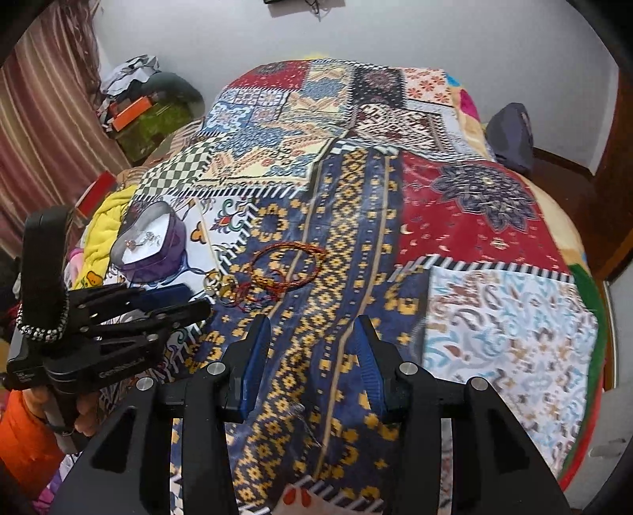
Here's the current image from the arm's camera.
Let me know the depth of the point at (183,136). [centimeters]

Maybe 93.5 cm.

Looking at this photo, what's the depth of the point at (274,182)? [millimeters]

Looks like 248 mm.

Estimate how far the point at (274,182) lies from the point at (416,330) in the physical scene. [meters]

Roughly 0.201 m.

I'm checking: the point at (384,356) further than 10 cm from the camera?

no

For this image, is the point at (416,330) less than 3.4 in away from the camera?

no

